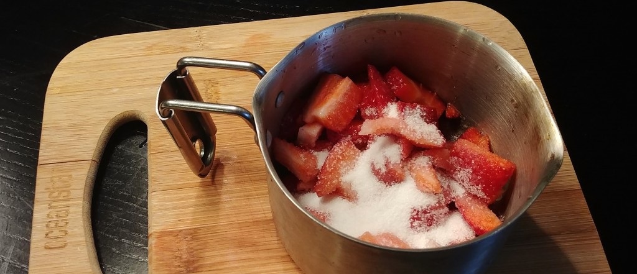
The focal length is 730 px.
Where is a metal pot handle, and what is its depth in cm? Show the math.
Position in the image: (191, 110)
Opposite edges: (190, 168), (207, 58)
Size in the image = √((207 − 190)² + (168 − 58)²) = 111 px
Physical size ≈ 4.0 cm
Depth = focal length × physical size / size in the image = 730 × 4.0 / 111 = 26.3 cm
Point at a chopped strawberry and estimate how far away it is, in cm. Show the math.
Position in the image: (405, 131)
Opposite edges: (362, 123), (444, 138)
Size in the image = √((444 − 362)² + (138 − 123)²) = 83 px
Physical size ≈ 3.0 cm
Depth = focal length × physical size / size in the image = 730 × 3.0 / 83 = 26.4 cm
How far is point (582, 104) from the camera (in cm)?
34.7
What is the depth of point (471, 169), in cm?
25.6
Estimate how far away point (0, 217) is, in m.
0.310
